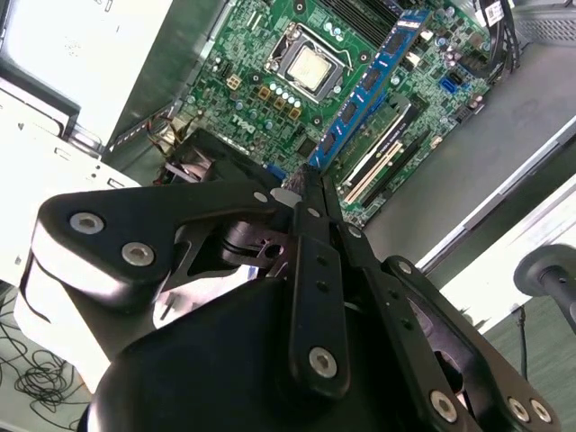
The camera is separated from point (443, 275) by 263 millimetres.
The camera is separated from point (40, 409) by 1790 millimetres.
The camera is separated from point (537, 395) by 88 millimetres.
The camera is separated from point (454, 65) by 328 millimetres.
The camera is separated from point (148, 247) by 75 millimetres.
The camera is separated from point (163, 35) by 218 millimetres.
